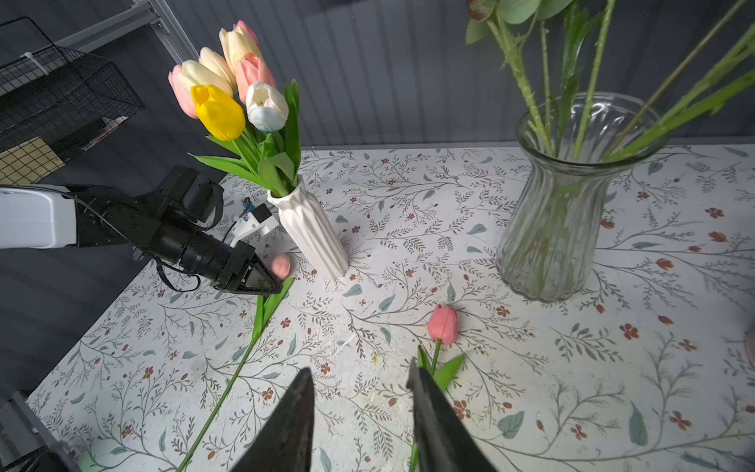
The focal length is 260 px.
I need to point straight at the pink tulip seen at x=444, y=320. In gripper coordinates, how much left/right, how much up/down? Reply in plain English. The alignment correction needed for the pink tulip seen at x=444, y=320 in the gripper's own frame is 0.096 meters to the right and 0.153 meters down.
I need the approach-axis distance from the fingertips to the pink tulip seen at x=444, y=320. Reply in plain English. Close to 0.188 meters.
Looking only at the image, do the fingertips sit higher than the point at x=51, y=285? No.
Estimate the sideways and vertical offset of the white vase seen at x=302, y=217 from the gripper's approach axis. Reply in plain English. Move 0.087 meters to the left and 0.054 meters down.
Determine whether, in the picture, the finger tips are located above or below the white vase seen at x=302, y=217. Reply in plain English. In the picture, the finger tips are below the white vase seen at x=302, y=217.
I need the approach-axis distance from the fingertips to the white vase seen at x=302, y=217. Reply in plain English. Close to 0.262 meters.
